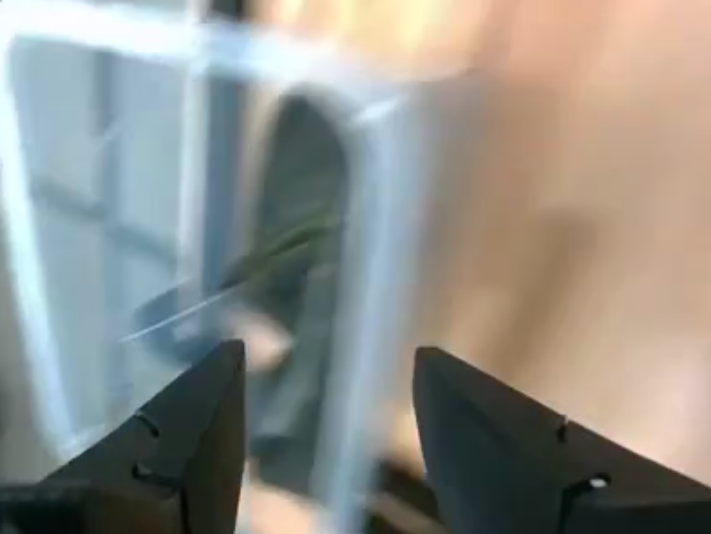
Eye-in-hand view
1. How far are point (x=639, y=210) and point (x=111, y=460) from each other? Report lengths in cm.
27.2
2. Measure the straight-line distance from point (x=581, y=190) to point (x=572, y=362). Report lengths in cm.
9.3
3. How much extra depth does point (x=418, y=328) have over point (x=111, y=460)? Report lengths in cm.
30.3
4. If I drew a straight line from point (x=590, y=95) to point (x=418, y=328), how long would it be? Report lengths in cm.
16.0
